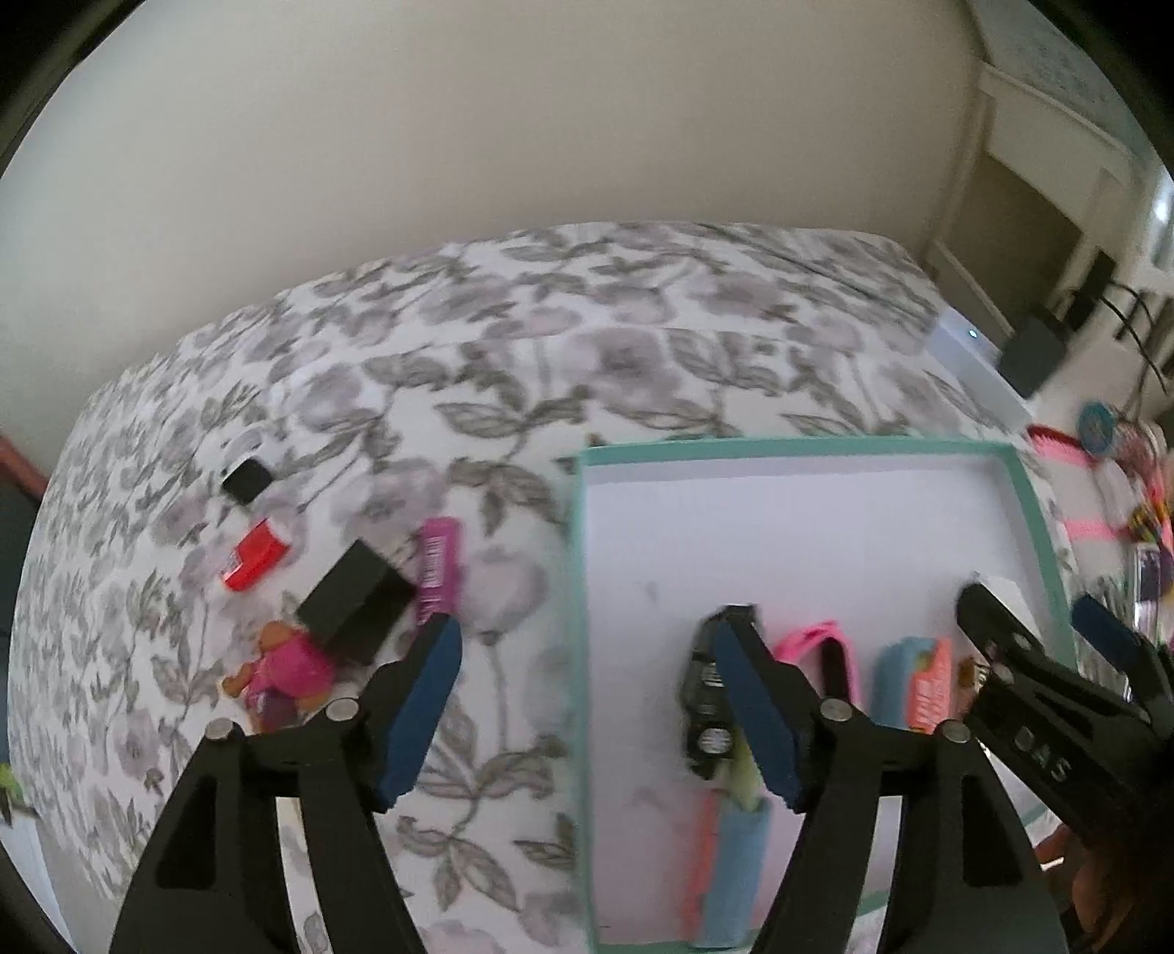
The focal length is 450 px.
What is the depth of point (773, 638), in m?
0.193
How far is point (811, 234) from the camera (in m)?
0.357
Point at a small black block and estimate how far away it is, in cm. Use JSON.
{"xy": [245, 481], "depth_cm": 24.5}
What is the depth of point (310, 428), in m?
0.278
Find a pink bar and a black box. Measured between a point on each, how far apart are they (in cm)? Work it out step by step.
Pink bar: at (437, 569), depth ≈ 21.4 cm
Black box: at (356, 599), depth ≈ 18.1 cm
Offset in the image plane ≈ 3.1 cm
Depth offset = 21.4 - 18.1 = 3.3 cm
Total distance = sqrt(offset in the image plane^2 + depth offset^2) = sqrt(3.1^2 + 3.3^2) = 4.5 cm
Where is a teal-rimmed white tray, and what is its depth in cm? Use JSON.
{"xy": [807, 450], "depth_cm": 21.5}
